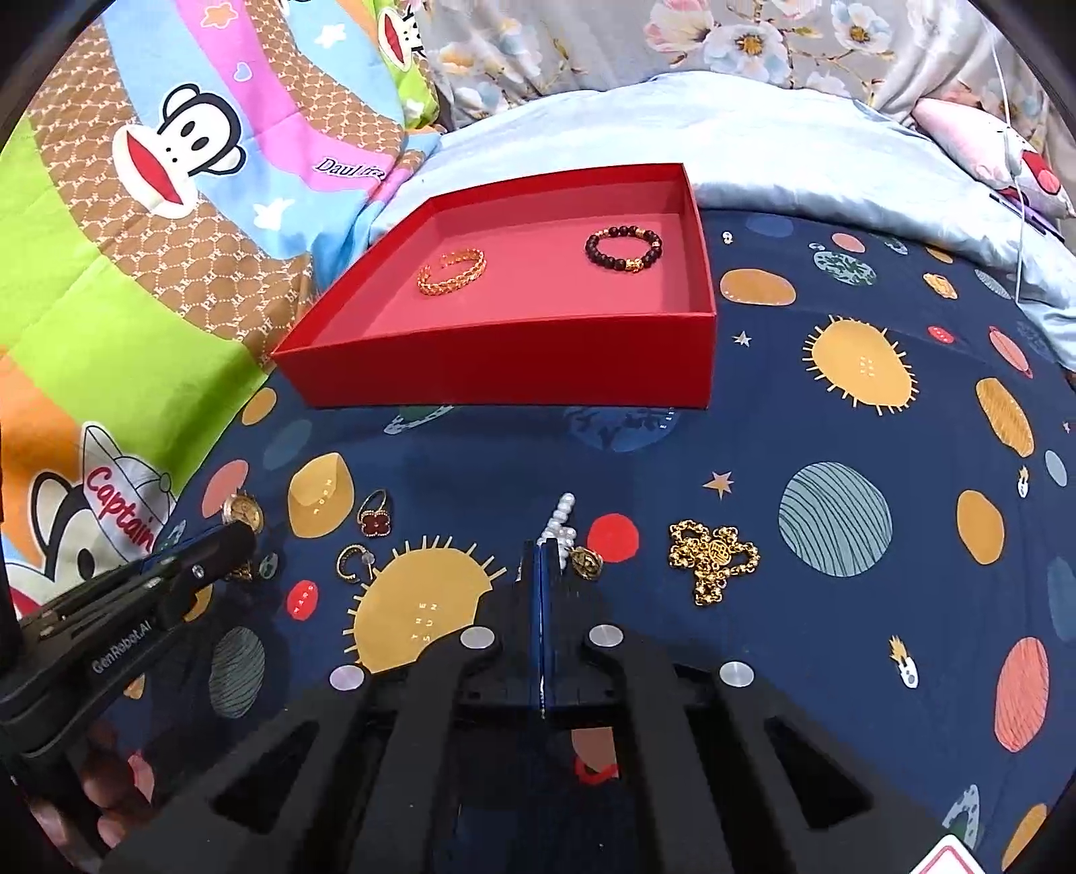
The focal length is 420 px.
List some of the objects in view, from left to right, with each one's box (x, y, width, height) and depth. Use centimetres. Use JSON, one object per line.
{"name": "red box", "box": [272, 164, 444, 244], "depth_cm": 15.5}
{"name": "gold ring", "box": [357, 489, 34, 49], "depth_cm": 17.9}
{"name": "gold bracelet", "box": [417, 248, 69, 48], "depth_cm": 29.9}
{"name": "white pearl bracelet", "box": [537, 493, 40, 78], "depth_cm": 14.9}
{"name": "gold ring", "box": [569, 547, 35, 34], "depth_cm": 14.4}
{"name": "black bead bracelet", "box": [585, 225, 77, 47], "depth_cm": 27.2}
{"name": "gold chain necklace", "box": [668, 520, 92, 86], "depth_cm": 13.8}

